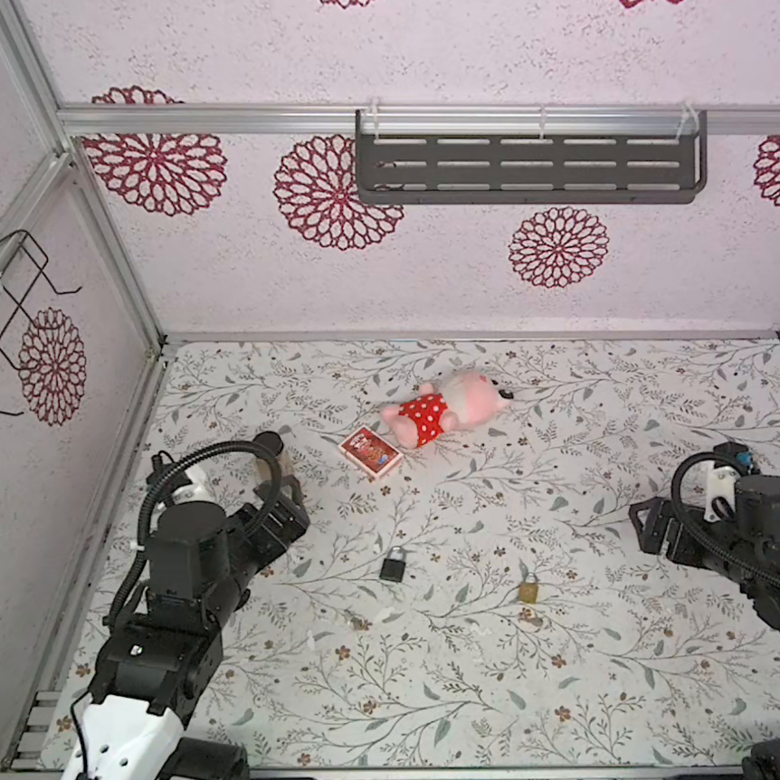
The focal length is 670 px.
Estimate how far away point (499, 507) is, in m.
1.012
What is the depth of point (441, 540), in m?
0.978
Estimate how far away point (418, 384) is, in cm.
115.1
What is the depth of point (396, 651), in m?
0.875
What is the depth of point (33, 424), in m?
0.930
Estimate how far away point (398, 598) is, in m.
0.918
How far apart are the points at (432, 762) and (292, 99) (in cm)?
88.0
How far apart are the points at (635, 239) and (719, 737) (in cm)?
75.0
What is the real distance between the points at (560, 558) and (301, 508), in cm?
41.4
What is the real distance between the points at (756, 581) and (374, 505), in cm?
55.1
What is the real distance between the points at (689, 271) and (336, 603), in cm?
80.9
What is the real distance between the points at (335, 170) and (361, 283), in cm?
22.1
